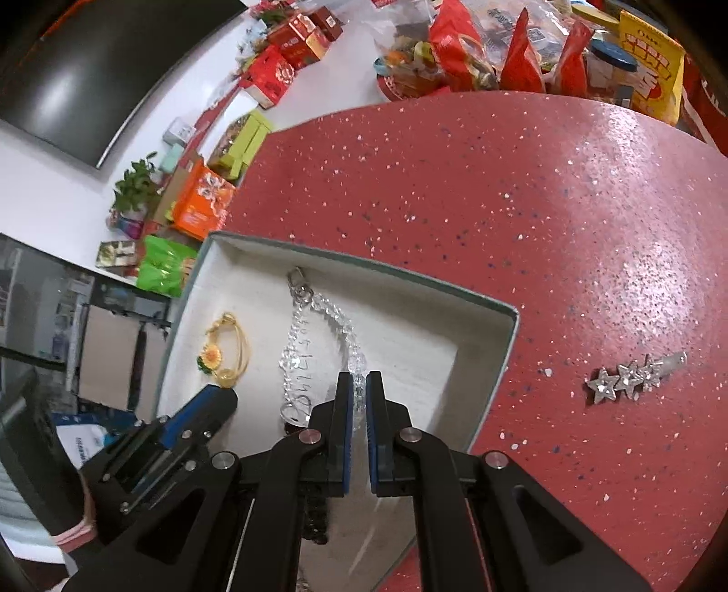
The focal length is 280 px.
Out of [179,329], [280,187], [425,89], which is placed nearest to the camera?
[179,329]

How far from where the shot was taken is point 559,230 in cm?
11.3

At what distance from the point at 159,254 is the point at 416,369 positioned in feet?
4.345

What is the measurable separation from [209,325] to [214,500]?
0.595 feet

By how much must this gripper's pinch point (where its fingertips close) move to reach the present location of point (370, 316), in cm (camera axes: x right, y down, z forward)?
(0.6, -3.4, 1.6)

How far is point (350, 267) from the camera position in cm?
13.1

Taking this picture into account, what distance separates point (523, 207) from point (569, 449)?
125 mm

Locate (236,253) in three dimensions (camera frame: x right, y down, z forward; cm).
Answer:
(-9.3, -4.4, 20.0)

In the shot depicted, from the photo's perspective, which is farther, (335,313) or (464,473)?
(335,313)

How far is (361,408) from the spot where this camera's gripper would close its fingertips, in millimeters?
14

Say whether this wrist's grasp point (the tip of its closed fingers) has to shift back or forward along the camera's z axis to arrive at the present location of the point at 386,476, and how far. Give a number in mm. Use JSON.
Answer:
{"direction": "back", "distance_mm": 65}

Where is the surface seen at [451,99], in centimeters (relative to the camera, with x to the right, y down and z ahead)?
(7.3, -16.4, 16.2)

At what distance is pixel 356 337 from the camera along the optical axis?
0.146 metres

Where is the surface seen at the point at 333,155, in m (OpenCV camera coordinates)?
(-0.018, -0.124, 0.198)

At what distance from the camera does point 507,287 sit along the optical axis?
0.400 feet

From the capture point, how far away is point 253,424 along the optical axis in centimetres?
16.5

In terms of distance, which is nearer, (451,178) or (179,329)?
(451,178)

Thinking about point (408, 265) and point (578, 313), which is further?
point (408, 265)

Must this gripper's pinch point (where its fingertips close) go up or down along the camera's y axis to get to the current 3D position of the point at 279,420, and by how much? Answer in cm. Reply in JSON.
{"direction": "down", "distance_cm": 3.0}

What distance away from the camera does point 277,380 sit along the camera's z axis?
0.537 ft

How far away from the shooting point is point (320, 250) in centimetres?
13.2

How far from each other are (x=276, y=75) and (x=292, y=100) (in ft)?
1.060

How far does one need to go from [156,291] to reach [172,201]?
448 millimetres

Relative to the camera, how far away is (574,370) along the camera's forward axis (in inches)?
3.85

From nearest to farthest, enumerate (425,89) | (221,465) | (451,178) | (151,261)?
(221,465), (451,178), (425,89), (151,261)

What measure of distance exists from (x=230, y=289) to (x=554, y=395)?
0.225 metres

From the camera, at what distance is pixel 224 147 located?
1186 millimetres
